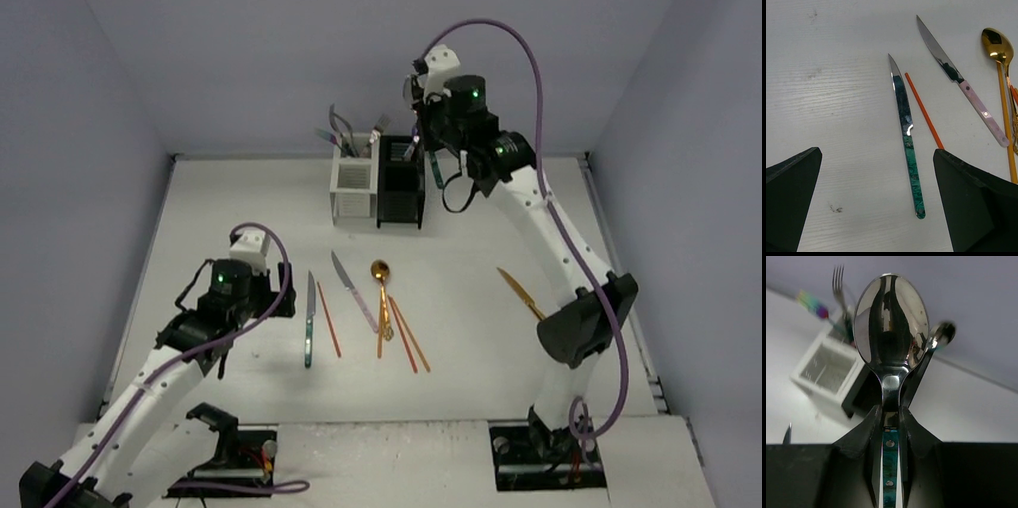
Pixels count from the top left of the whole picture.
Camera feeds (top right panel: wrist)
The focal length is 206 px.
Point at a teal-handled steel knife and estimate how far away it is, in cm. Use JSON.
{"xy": [909, 152], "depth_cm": 28.4}
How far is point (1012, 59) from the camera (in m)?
0.317
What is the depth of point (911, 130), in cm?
29.2
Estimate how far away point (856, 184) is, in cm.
27.9
